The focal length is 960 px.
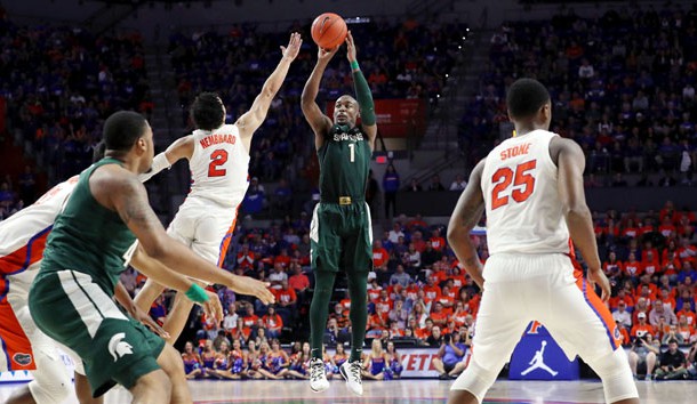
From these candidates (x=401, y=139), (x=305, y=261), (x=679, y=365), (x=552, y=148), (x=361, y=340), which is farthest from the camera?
(x=401, y=139)

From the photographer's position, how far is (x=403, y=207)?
955 inches

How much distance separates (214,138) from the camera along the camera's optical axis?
9.27 metres

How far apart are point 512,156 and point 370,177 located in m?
18.0

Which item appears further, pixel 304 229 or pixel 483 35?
pixel 483 35

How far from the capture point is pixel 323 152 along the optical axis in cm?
970

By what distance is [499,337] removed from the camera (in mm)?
5934

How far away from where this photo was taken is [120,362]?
536 centimetres

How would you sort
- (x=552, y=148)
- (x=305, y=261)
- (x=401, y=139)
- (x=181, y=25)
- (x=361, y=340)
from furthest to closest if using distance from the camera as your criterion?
(x=181, y=25)
(x=401, y=139)
(x=305, y=261)
(x=361, y=340)
(x=552, y=148)

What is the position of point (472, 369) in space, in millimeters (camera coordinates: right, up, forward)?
(786, -1061, 6078)

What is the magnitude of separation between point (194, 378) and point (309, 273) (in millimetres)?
4008

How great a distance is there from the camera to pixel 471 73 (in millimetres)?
29672

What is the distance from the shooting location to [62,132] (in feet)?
87.3

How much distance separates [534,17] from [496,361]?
26225 mm

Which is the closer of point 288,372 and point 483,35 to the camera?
point 288,372

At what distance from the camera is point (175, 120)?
97.7 ft

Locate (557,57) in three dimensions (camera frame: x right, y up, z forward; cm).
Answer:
(617, 428, 2836)

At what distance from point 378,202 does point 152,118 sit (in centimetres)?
885

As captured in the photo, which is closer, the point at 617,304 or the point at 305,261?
the point at 617,304

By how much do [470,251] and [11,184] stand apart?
22.0 metres

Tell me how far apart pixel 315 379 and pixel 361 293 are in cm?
95

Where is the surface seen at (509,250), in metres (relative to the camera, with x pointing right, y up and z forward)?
(1.01, -0.30, 6.00)

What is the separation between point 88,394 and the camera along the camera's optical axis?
23.5 feet
